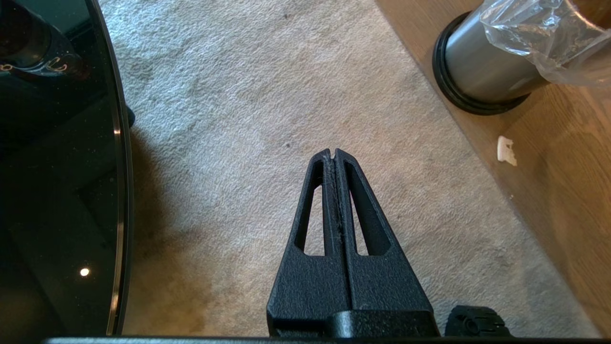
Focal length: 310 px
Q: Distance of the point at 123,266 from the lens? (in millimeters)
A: 213 millimeters
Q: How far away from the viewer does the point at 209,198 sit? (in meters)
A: 0.643 meters
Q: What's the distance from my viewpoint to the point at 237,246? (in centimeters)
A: 63.7 centimeters
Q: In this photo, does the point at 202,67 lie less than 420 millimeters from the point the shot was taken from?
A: No
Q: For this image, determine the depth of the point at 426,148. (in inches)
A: 26.1 inches
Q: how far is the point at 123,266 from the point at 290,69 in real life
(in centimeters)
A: 54.7 centimeters
